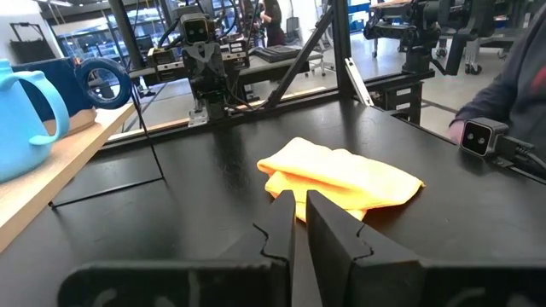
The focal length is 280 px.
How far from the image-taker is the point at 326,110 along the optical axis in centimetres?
68.3

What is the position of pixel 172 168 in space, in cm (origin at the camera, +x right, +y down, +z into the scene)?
(-20.0, 2.4, 53.9)

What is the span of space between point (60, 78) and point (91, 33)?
556.1 centimetres

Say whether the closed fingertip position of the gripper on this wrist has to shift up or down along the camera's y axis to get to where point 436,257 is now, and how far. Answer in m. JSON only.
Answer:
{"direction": "down", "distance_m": 0.076}

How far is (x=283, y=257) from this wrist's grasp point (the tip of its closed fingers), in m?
0.051

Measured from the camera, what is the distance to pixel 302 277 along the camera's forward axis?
26.4cm

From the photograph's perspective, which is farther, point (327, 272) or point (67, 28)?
point (67, 28)

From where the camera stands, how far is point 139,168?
567mm

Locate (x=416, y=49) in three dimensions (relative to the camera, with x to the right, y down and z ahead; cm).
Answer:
(40.2, -30.4, 77.7)

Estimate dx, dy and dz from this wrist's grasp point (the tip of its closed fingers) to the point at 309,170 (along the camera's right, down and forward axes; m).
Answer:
(0.032, -0.002, 0.235)

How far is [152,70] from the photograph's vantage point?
1.100 m

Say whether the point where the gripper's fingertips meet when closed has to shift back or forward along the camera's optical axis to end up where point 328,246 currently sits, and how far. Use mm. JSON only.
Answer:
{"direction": "back", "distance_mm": 34}

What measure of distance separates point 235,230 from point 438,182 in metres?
0.267

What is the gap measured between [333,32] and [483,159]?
1.595 ft

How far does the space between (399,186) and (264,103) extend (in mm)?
485

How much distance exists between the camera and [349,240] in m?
0.067

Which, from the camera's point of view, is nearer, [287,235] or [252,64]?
[287,235]

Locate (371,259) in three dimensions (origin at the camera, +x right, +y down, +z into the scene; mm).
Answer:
(20, 21, 57)

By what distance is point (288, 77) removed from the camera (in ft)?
2.419

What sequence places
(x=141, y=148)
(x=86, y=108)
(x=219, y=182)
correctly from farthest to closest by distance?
(x=141, y=148), (x=219, y=182), (x=86, y=108)

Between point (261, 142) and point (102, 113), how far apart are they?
11.21 inches

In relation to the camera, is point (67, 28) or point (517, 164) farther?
point (67, 28)

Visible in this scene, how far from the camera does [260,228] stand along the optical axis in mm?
73

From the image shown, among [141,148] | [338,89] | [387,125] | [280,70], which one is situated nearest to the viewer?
[387,125]

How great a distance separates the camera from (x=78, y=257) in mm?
351

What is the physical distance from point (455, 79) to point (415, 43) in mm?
3285

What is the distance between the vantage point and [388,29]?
841 mm
